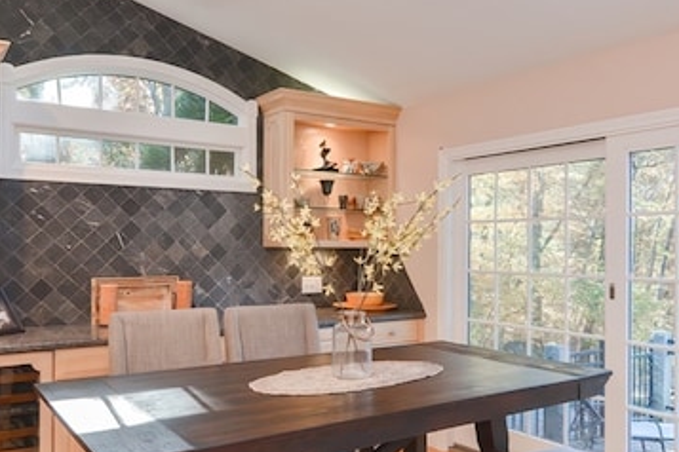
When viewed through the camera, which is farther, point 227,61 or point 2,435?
point 227,61

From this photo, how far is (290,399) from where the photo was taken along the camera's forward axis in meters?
1.87

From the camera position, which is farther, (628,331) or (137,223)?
(137,223)

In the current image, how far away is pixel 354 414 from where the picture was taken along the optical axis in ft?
5.62

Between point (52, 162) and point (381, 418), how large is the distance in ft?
8.57

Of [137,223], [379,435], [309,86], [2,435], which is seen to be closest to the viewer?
[379,435]

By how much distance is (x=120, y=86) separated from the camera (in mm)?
3695

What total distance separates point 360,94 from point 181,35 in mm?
1226

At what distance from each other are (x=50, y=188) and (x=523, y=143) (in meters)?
2.63

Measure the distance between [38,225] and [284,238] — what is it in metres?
1.96

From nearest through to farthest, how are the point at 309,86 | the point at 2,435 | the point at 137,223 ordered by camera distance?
the point at 2,435
the point at 137,223
the point at 309,86

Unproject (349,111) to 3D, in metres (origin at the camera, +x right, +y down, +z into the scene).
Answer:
(0.06, -0.75, 4.10)

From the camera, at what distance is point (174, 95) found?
3866mm

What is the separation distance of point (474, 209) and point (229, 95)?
172cm

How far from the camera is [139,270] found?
3.64m

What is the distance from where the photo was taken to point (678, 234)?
283 centimetres

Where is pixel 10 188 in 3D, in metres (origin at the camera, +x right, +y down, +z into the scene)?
(-1.77, -0.20, 3.30)

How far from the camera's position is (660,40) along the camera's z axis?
9.39ft

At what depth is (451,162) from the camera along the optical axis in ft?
12.9

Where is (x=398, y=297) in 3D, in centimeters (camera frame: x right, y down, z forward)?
(42, 51, 435)

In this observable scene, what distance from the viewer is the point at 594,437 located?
3.23 meters

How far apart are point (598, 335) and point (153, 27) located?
310 centimetres
